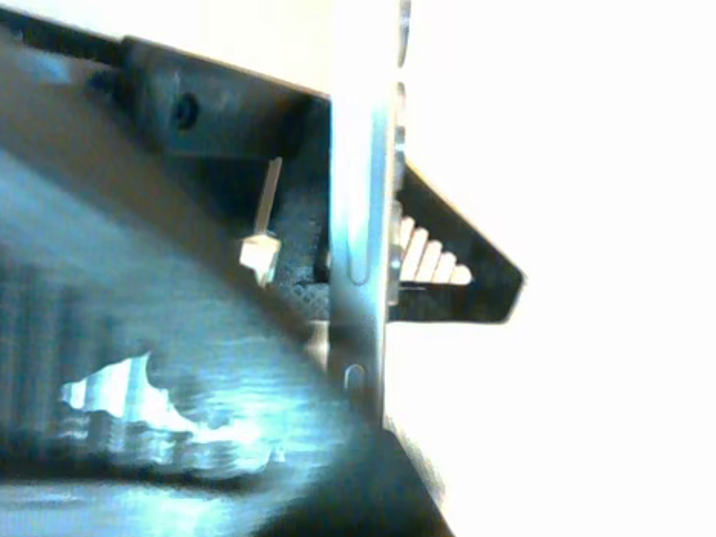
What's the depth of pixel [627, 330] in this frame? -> 155 mm
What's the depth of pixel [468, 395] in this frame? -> 235 mm
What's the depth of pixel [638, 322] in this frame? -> 152 mm
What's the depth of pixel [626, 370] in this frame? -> 154 mm
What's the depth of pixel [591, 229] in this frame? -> 177 mm
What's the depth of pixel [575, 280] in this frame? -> 181 mm
